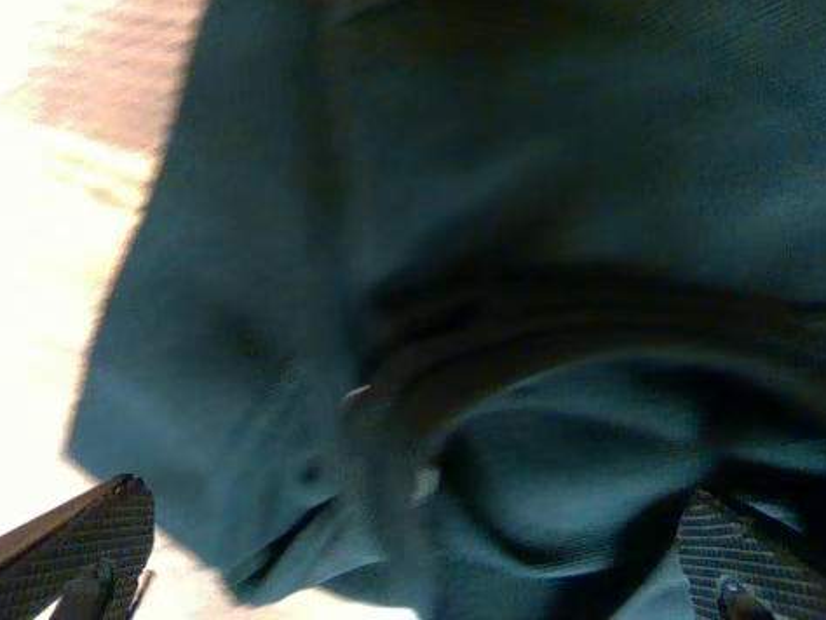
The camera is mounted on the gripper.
<question>What's the depth to the black fabric at pixel (436, 143) in cm?</question>
<answer>Looking through the camera, the black fabric at pixel (436, 143) is about 12.0 cm away.</answer>
<question>Where does the black fabric at pixel (436, 143) sit laterally compared with the fingertips in cm?</question>
<answer>To be in line with the black fabric at pixel (436, 143), the fingertips should slide 0.4 cm to the right.</answer>
